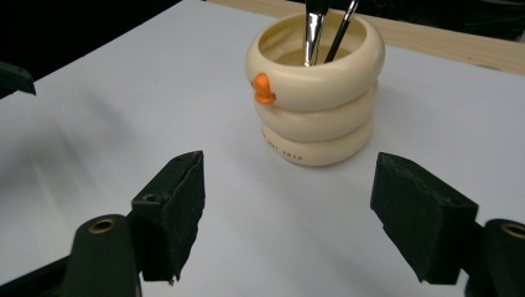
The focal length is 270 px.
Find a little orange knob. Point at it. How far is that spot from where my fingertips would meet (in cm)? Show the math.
Where the fingertips would meet: at (283, 164), depth ≈ 11.2 cm
Little orange knob: at (265, 97), depth ≈ 18.6 cm
Forward = object depth - fingertip depth = 18.6 - 11.2 = 7.4 cm
Right of the fingertips ≈ -0.6 cm
Down from the fingertips ≈ -4.2 cm
Straight-line distance = √(forward² + right² + down²) = √(7.4² + (-0.6)² + (-4.2)²) = 8.5 cm
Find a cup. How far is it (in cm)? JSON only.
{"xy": [313, 100], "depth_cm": 17.6}
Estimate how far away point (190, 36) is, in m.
0.458
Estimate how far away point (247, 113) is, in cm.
30.4
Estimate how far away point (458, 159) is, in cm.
21.6
